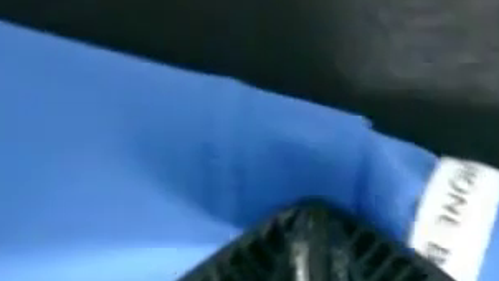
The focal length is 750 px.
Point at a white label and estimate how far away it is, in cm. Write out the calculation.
Location: (453, 217)
Edges: (417, 207), (491, 231)
Apparent size = sqrt((491 - 417)^2 + (231 - 207)^2) = 78 px
Physical size: about 1.3 cm
Depth = focal length * physical size / apparent size = 750 * 1.3 / 78 = 12.5 cm
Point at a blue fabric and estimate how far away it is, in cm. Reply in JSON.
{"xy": [50, 199], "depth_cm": 12.9}
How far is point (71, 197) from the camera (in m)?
0.129
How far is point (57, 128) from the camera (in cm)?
12.8
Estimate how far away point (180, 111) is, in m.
0.128
